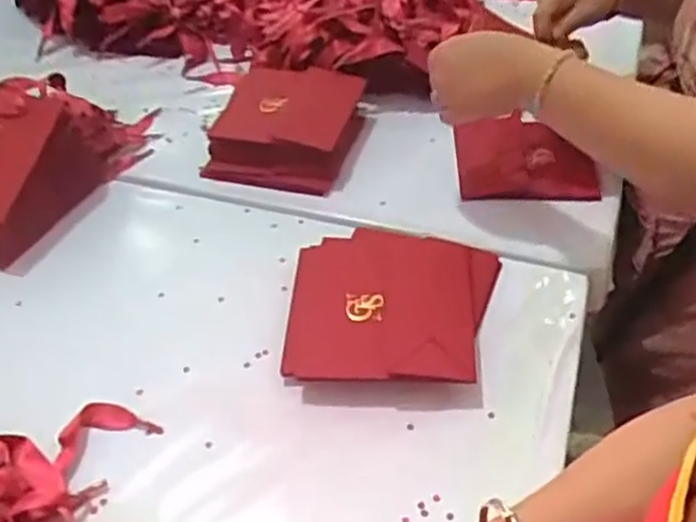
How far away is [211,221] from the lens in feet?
2.421

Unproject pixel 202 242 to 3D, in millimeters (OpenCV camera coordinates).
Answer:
(-144, -19, 716)

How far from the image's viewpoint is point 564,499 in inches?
13.42

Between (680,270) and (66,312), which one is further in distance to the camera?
(680,270)

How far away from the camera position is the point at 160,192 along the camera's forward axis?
76.7 centimetres

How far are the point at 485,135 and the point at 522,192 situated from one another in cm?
7.7

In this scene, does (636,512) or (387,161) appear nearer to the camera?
(636,512)

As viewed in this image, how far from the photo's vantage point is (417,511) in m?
0.500

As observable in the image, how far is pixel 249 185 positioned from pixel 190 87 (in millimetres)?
210

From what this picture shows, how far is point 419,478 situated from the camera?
51.4 cm

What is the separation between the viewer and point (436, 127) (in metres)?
0.838

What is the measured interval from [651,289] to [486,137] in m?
0.237

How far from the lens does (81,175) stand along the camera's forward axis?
29.62 inches

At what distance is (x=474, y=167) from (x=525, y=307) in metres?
0.212

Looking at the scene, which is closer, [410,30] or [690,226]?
[690,226]

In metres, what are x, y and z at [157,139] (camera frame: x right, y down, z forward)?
(-0.216, -0.138, 0.821)

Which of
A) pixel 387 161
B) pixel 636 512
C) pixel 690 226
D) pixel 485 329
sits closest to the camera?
pixel 636 512

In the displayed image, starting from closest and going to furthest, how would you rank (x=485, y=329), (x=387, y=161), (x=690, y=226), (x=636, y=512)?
1. (x=636, y=512)
2. (x=485, y=329)
3. (x=690, y=226)
4. (x=387, y=161)

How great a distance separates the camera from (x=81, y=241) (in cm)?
70.1

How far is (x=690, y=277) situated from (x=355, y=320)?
1.201 ft

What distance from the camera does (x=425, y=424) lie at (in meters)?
0.553

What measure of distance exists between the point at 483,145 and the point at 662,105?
244 mm

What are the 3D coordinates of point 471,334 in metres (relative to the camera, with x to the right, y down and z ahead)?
(0.103, 0.062, 0.605)
